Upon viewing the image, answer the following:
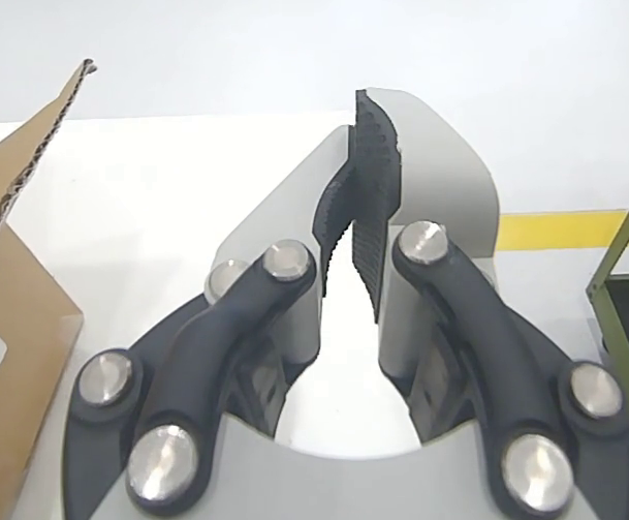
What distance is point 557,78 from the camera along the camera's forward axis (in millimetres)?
1402

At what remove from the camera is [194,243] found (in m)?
0.422

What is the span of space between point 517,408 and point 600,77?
5.489 feet

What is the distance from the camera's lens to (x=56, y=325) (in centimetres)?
36.3

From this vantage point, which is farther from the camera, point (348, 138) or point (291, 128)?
point (291, 128)

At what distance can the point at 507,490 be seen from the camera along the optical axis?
0.061 m

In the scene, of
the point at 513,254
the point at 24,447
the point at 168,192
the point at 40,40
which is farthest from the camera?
the point at 40,40

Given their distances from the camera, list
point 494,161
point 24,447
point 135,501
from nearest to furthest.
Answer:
point 135,501, point 24,447, point 494,161

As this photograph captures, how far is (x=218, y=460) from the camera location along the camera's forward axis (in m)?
0.069

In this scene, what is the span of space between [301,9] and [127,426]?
191.4 cm

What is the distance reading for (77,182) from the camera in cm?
47.2

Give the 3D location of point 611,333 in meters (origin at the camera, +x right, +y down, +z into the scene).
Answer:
(0.497, 0.131, 0.842)

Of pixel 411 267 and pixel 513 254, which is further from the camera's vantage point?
pixel 513 254

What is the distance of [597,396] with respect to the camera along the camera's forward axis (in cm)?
7.2

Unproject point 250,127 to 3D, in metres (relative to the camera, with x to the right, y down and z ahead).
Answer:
(-0.070, -0.129, 0.488)

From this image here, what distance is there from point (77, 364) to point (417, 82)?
51.59 inches

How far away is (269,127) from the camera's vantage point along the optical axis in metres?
0.486

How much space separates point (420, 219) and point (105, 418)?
0.205ft

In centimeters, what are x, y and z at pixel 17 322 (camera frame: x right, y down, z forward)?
(-17.8, 3.5, 32.4)

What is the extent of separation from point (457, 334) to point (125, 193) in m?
0.429

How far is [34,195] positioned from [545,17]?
1.761 m

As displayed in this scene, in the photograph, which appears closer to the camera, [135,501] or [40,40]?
[135,501]

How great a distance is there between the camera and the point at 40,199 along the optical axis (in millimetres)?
465
